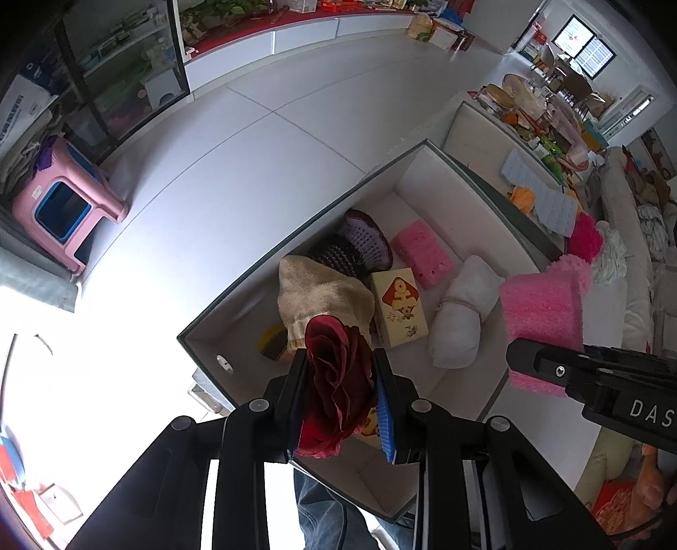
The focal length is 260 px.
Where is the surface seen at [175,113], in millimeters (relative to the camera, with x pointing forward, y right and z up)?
(898, -837, 892)

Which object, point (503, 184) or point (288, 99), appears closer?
point (503, 184)

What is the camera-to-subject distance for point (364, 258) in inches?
9.09

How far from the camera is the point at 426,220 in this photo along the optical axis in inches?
12.21

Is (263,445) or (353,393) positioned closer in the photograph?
(263,445)

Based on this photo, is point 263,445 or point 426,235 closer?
point 263,445

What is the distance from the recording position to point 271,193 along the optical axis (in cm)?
88.3

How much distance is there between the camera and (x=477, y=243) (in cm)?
27.1

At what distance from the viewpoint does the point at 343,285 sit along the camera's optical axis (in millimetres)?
175

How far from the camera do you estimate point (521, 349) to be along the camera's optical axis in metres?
0.11

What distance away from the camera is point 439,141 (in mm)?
335

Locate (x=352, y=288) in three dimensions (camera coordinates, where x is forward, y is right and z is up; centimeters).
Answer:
(17.9, 0.8, 0.1)

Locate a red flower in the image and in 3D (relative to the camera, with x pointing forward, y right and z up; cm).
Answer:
(338, 376), at (9.7, -0.1, -3.4)

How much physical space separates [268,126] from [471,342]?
1.15 metres

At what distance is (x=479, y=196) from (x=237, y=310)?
0.25 m

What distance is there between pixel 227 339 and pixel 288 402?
6.90 inches

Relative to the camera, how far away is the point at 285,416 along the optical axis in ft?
0.24

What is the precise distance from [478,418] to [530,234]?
0.33 m
